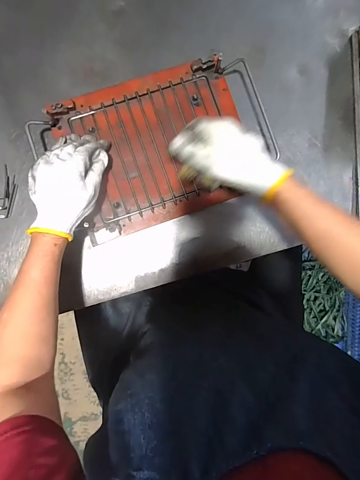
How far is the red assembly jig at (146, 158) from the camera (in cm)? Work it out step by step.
Endpoints: (53, 136), (226, 82)
Actual size ≈ 30.0 cm
Size in pixels = sqrt((226 - 53)^2 + (136 - 82)^2) = 181 px
Focal length ≈ 270 px
Depth = focal length * actual size / size in pixels = 270 * 30.0 / 181 = 44.8 cm
